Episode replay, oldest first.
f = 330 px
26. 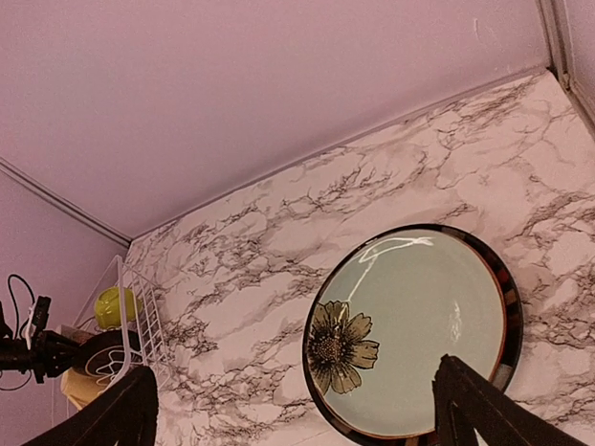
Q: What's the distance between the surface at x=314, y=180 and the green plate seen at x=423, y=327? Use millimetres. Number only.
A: 311
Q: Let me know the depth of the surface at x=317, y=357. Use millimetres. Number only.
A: 319
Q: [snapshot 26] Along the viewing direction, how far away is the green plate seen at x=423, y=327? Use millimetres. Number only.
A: 284
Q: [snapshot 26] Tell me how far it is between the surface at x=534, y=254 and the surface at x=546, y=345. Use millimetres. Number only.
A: 91
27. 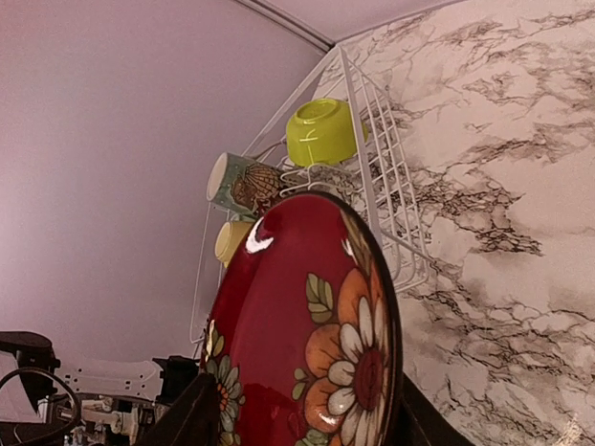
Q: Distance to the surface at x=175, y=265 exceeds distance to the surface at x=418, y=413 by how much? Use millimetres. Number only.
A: 622
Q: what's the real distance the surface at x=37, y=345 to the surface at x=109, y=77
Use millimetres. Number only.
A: 510
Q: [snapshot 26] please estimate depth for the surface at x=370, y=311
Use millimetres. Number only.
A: 326
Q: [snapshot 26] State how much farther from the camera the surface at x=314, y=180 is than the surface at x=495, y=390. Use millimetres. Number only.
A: 461
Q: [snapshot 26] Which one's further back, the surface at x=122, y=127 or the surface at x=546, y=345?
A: surface at x=122, y=127
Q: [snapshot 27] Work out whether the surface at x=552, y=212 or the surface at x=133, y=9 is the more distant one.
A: surface at x=133, y=9
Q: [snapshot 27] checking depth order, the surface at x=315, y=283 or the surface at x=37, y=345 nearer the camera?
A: surface at x=315, y=283
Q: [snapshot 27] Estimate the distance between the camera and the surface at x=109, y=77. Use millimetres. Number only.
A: 544
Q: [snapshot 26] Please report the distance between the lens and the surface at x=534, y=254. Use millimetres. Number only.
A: 266
